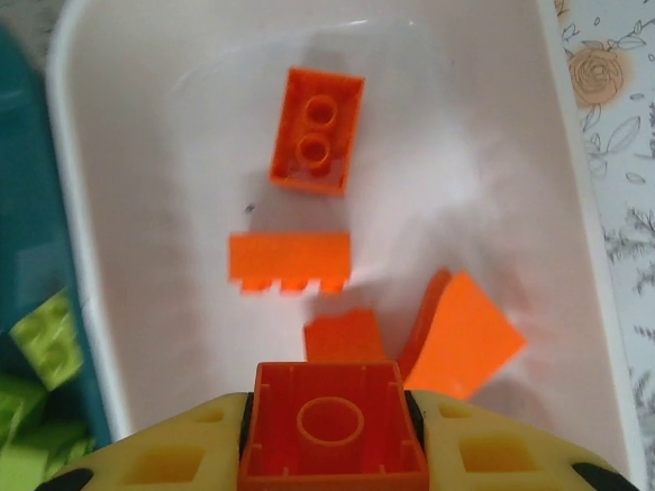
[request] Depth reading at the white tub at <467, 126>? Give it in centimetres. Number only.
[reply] 19.9
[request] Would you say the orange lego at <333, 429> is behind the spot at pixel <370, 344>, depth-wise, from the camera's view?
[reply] Nope
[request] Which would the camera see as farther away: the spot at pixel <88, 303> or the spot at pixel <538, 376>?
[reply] spot at pixel <538, 376>
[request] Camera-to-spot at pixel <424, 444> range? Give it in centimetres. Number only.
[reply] 7.5
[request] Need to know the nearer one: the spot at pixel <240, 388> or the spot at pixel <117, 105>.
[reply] spot at pixel <117, 105>
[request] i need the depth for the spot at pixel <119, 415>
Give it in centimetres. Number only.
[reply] 13.9
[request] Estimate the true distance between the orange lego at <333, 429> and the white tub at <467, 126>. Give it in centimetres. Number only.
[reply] 15.7
